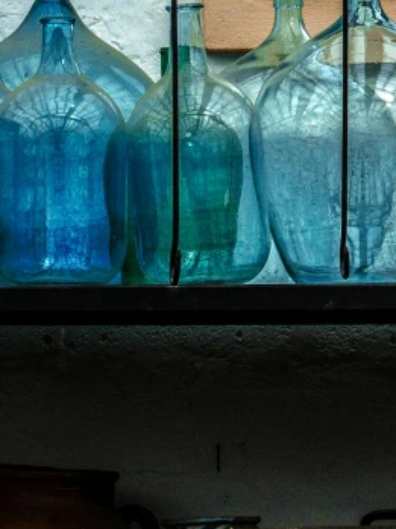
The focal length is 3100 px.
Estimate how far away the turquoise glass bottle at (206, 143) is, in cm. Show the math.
Edges: (181, 4), (222, 283)
Actual span ~ 40.1 cm
Apparent span = sqrt((222 - 181)**2 + (283 - 4)**2) = 282 px
Distance = focal length * actual span / apparent span = 3100 * 40.1 / 282 = 440.8 cm
